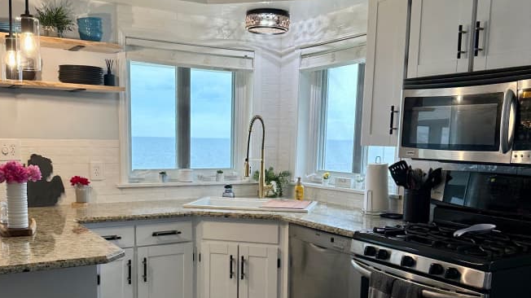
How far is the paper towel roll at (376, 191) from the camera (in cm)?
321.9
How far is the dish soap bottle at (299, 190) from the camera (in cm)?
407.4
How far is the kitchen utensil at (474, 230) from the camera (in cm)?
249.0
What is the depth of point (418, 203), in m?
2.934
